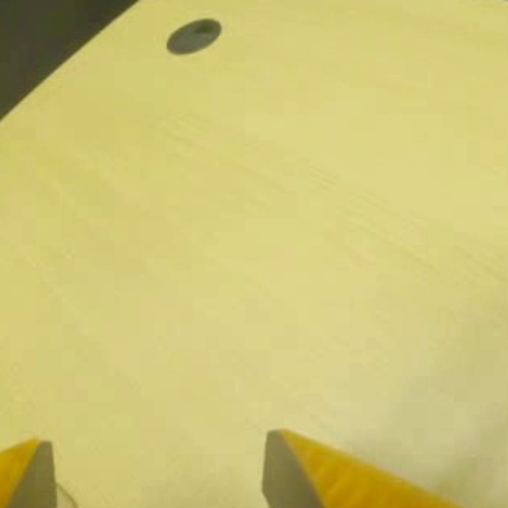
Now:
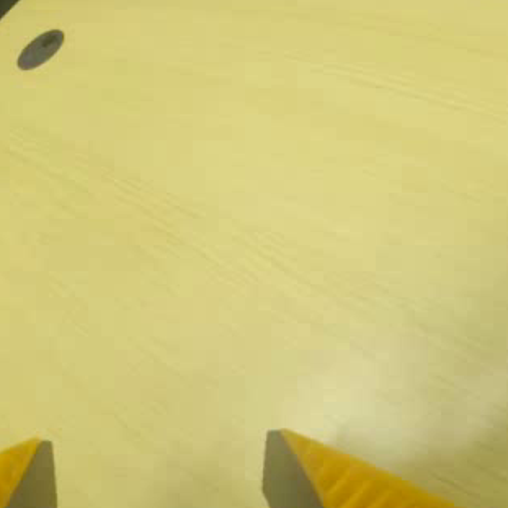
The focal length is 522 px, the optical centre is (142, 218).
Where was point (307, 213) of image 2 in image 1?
out of view
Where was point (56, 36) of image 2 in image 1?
[211, 26]
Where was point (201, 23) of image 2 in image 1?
[384, 32]
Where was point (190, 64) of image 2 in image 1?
[379, 70]
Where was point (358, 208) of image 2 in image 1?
out of view
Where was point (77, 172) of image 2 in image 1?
[260, 162]
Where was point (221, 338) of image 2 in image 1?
[437, 345]
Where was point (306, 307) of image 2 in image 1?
out of view
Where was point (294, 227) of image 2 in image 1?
[506, 240]
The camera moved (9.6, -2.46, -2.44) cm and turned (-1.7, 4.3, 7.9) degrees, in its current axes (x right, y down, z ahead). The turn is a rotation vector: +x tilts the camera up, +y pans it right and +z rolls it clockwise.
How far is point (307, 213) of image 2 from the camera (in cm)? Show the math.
Match in image 1: out of view, so can't triangulate
Depth ~ 27.2 cm
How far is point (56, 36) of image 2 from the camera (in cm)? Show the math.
Match in image 1: (211, 26)
Lens distortion: too large to triangulate
Depth ~ 52.2 cm
